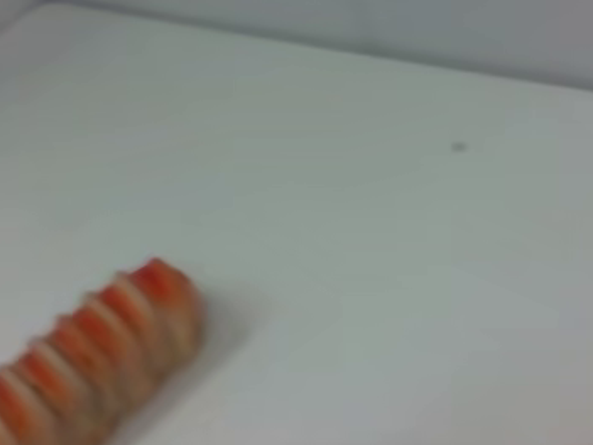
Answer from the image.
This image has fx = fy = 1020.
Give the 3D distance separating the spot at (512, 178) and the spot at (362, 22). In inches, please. It's about 7.5 inches.
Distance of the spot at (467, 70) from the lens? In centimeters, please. Around 59.5 centimeters.
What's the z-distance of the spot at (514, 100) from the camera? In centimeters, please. About 53.6 centimeters.
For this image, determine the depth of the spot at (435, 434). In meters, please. The camera is 0.392 meters from the spot at (435, 434).
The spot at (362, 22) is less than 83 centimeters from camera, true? yes
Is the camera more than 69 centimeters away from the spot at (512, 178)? no
